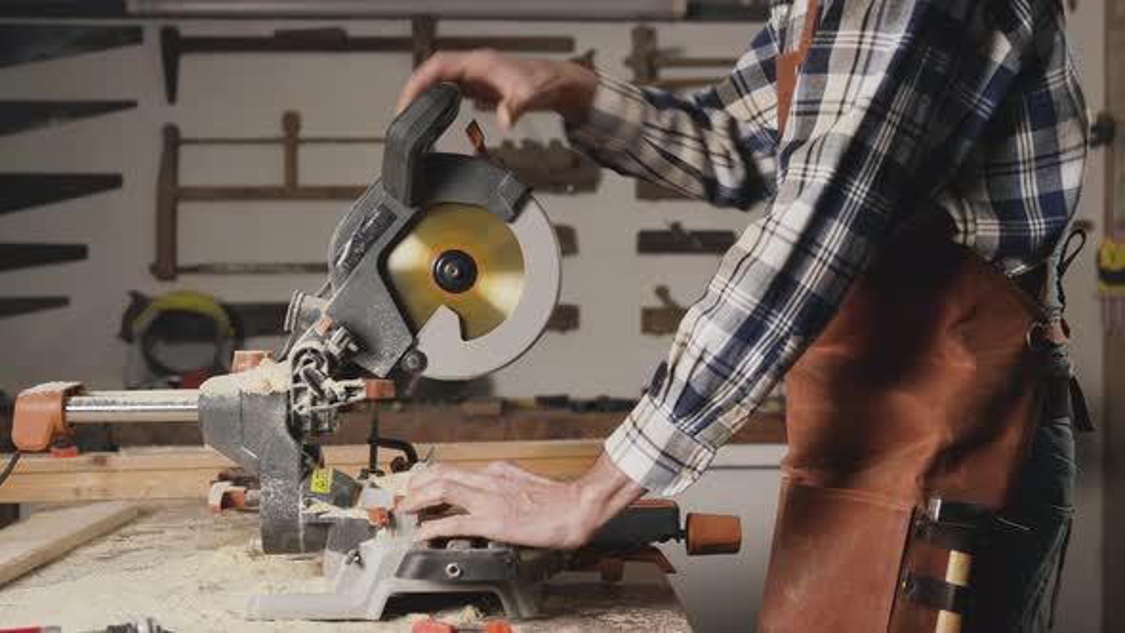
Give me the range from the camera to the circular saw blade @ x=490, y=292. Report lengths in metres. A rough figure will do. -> Around 1.54 metres.
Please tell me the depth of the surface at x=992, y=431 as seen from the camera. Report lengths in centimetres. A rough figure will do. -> Depth: 135 centimetres.
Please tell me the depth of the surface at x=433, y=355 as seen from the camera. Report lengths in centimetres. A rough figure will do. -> Close to 152 centimetres.
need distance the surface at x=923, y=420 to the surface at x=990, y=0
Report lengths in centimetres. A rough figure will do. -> Somewhere around 35 centimetres.
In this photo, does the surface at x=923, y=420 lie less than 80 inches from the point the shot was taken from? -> Yes
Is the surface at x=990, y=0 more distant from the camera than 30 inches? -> Yes
